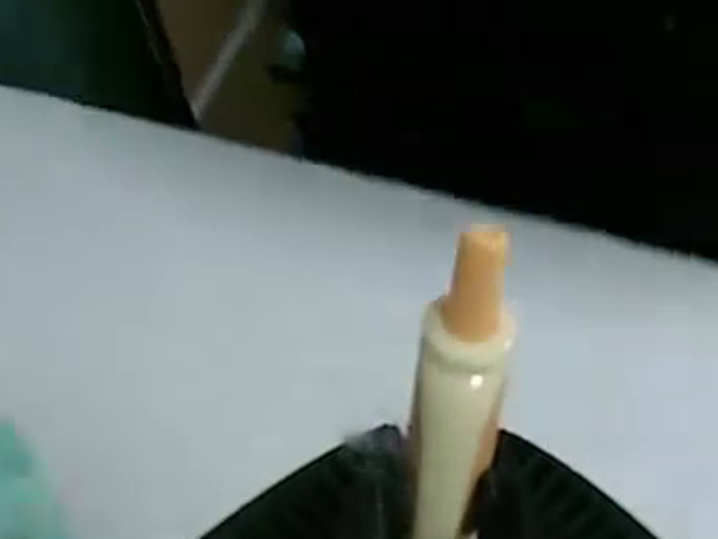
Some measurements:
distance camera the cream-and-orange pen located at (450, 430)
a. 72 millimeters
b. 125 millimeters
b
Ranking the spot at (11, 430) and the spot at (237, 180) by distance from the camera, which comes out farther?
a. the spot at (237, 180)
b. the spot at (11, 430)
a
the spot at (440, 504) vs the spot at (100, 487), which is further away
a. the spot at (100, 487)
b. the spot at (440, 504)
a
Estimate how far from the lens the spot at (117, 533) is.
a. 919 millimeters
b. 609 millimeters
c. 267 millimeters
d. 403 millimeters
d
